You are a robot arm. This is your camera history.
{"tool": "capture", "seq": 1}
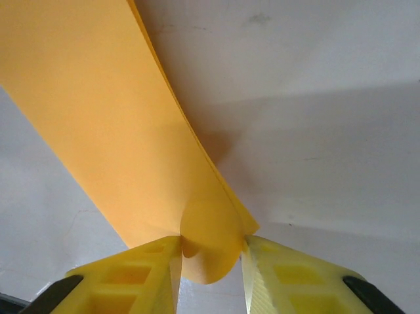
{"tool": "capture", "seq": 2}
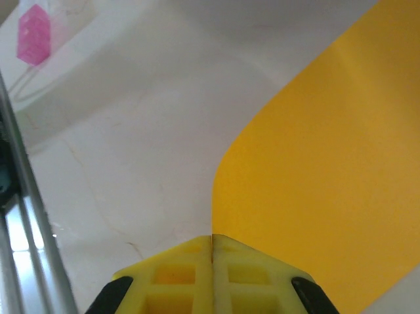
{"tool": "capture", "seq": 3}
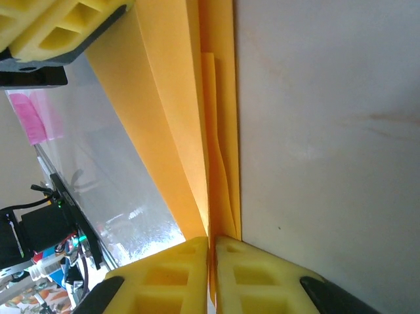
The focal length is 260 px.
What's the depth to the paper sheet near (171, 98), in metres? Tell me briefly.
It's about 0.088 m away.
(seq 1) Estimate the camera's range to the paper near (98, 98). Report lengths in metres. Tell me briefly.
0.103 m.
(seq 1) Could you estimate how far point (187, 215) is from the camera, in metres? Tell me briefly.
About 0.103 m.
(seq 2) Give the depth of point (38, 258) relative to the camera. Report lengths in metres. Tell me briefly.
It's 0.229 m away.
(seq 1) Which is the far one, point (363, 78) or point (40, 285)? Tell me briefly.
Farther: point (40, 285)
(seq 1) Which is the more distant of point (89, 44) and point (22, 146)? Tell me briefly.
Looks like point (22, 146).
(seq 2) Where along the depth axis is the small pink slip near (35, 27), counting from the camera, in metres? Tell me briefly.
It's about 0.339 m away.
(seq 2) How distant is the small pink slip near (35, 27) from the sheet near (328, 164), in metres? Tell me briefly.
approx 0.398 m
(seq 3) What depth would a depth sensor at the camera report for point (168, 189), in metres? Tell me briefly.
Looks like 0.115 m.
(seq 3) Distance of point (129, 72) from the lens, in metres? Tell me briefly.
That's 0.109 m.
